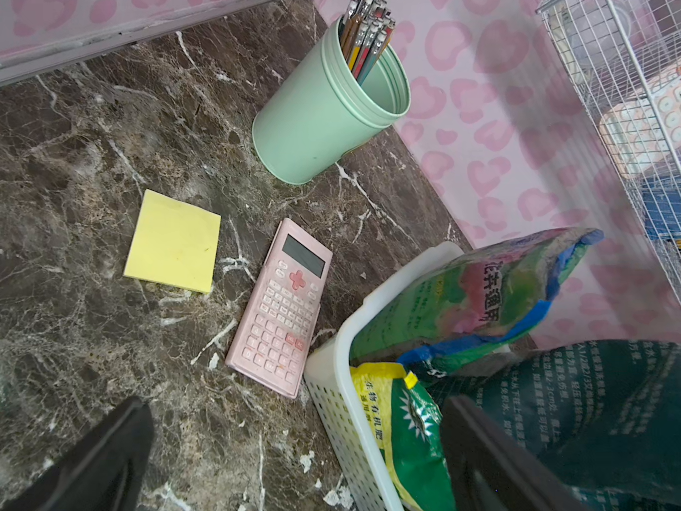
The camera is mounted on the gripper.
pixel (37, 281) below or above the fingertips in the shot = Above.
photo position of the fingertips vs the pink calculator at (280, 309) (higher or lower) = Lower.
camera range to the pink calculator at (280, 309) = 345 mm.
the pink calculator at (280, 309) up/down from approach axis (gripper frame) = Down: 142 mm.
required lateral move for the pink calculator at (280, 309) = Left.
